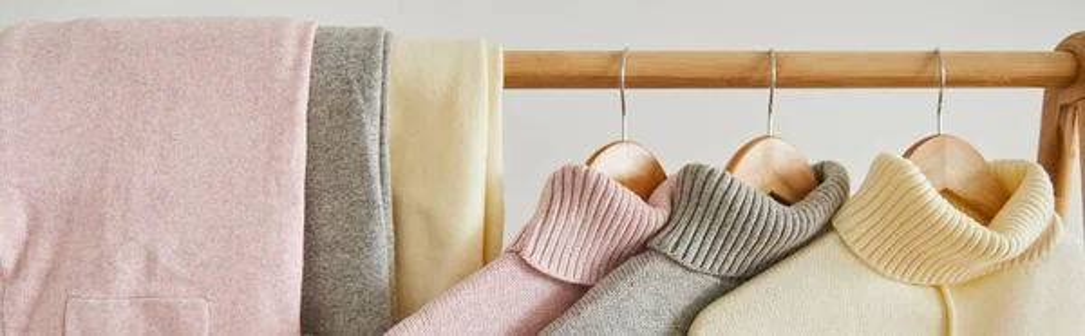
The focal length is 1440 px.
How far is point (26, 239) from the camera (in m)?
1.084
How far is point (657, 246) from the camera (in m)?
1.100
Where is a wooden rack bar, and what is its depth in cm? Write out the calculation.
Position in the image: (787, 67)
Opposite edges: (505, 67), (1075, 67)
Apparent size = 1075 - 505 = 570 px
Real size ≈ 45.9 cm
Distance from the camera = focal length * real size / apparent size = 1440 * 45.9 / 570 = 116.0 cm
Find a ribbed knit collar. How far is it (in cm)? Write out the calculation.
Position in the image: (944, 230)
Opposite edges: (834, 226), (1060, 223)
Apparent size = sqrt((1060 - 834)^2 + (226 - 223)^2) = 226 px
Real size ≈ 17.4 cm
Distance from the camera = focal length * real size / apparent size = 1440 * 17.4 / 226 = 110.9 cm
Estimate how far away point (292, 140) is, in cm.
107.8
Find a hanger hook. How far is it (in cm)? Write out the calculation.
Position in the image: (624, 93)
Opposite edges: (624, 47), (624, 140)
Apparent size = 140 - 47 = 93 px
Real size ≈ 7.4 cm
Distance from the camera = focal length * real size / apparent size = 1440 * 7.4 / 93 = 114.6 cm
